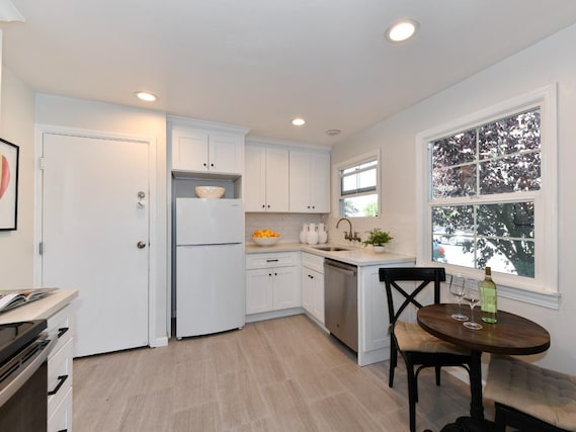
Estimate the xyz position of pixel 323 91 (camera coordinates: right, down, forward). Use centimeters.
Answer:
(32, -110, 223)

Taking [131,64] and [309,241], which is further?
[309,241]

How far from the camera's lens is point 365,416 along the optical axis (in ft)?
5.37

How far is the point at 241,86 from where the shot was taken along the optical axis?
7.08ft

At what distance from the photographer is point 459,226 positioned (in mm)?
2100

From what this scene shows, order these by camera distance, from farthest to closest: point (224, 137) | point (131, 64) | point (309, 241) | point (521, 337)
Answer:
point (309, 241) > point (224, 137) > point (131, 64) > point (521, 337)

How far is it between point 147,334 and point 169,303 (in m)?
0.34

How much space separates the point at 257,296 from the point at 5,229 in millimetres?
2263

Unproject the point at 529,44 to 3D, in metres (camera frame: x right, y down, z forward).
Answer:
(1.55, -1.10, 1.55)

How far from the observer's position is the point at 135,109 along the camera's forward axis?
260 cm

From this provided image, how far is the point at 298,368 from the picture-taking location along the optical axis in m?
2.19

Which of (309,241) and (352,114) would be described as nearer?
(352,114)

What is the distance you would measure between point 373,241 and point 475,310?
1.21 meters

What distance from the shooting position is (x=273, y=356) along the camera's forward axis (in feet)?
7.85

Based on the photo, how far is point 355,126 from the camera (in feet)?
10.2

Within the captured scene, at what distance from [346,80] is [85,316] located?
3123 mm

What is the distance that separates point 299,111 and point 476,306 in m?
2.29

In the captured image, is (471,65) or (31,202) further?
(31,202)

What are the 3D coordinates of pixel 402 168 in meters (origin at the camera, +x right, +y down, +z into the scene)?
(1.20, -0.49, 2.59)

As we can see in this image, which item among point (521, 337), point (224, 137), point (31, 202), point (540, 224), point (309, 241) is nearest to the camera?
point (521, 337)

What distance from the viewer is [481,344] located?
1.13 metres

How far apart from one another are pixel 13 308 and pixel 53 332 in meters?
0.19

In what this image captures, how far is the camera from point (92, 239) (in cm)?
247
